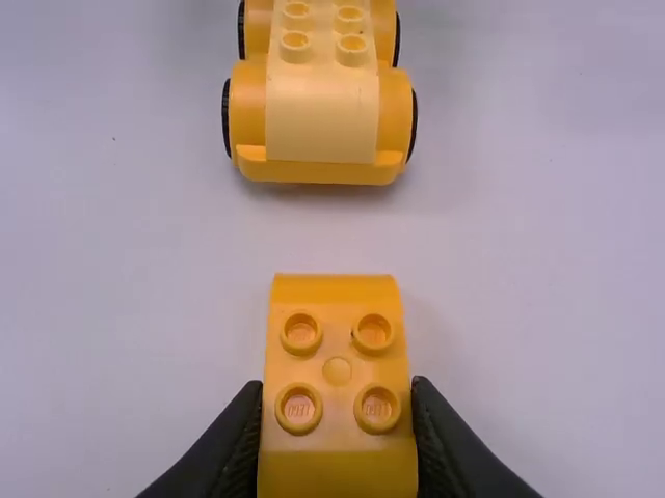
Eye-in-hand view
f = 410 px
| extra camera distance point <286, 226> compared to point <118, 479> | 4.0 cm |
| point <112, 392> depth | 10.3 cm |
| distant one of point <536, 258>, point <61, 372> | point <536, 258> |
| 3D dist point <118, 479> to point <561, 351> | 12.0 cm |
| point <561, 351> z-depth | 11.6 cm |
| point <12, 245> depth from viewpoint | 12.3 cm |
